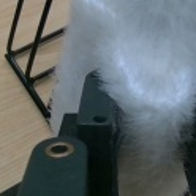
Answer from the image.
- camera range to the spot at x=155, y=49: 91 millimetres.
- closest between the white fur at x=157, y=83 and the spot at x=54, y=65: The white fur at x=157, y=83.
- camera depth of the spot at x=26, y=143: 217 millimetres.
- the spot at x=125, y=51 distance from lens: 91 millimetres.
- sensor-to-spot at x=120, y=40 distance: 92 millimetres.
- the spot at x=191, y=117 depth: 87 millimetres.
